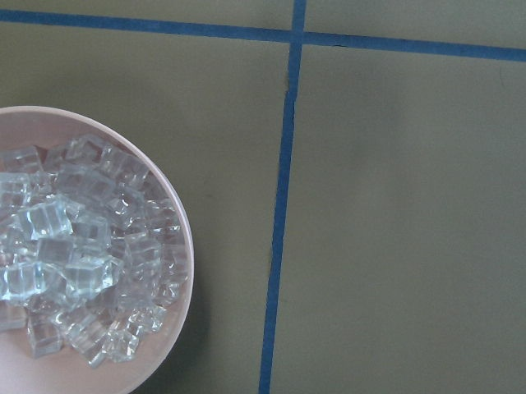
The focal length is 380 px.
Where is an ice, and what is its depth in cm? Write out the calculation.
Pixel: (25, 159)
Endpoints: (18, 149), (22, 171)
Span in the image = √((22 − 18)² + (171 − 149)²) = 22 px
Actual span ≈ 1.7 cm
Distance from the camera = focal length × actual span ÷ span in the image = 380 × 1.7 ÷ 22 = 29.4 cm
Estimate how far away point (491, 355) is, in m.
0.334
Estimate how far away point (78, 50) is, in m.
0.326
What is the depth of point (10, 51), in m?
0.328
